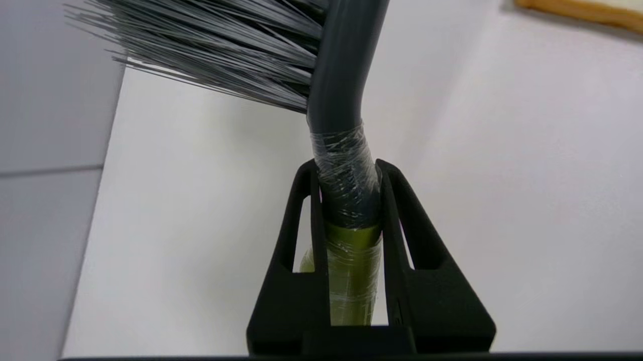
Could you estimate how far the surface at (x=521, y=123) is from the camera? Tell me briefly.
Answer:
Close to 20.9 cm.
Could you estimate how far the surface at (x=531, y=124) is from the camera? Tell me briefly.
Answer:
Close to 20.7 cm.
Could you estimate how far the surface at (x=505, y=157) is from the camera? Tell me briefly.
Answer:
Close to 21.5 cm.
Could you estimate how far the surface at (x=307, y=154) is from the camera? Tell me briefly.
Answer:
Close to 26.8 cm.
